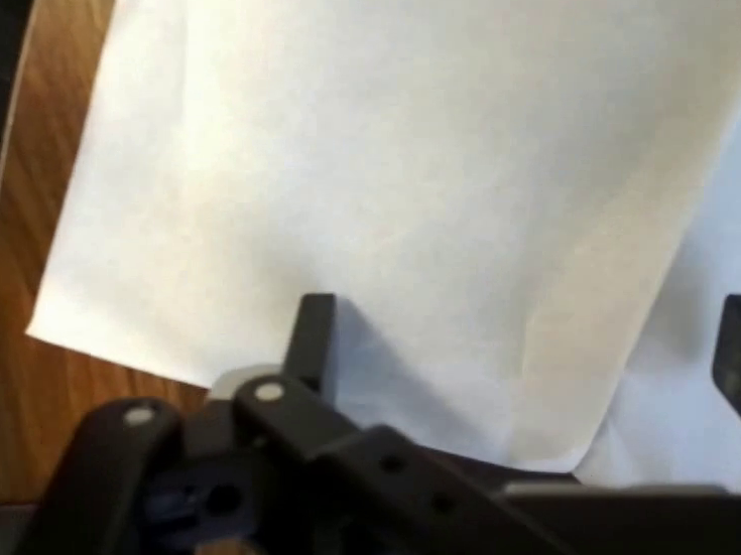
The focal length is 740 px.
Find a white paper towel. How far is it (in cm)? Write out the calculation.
Position in the image: (427, 67)
Edge pixels: (102, 59), (691, 214)
Apparent span = √((691 − 102)² + (214 − 59)²) = 609 px
True span ≈ 12.6 cm
Depth = focal length × true span ÷ apparent span = 740 × 12.6 ÷ 609 = 15.3 cm
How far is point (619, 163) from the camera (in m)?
0.158
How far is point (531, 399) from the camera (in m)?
0.173
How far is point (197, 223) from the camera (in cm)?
15.3
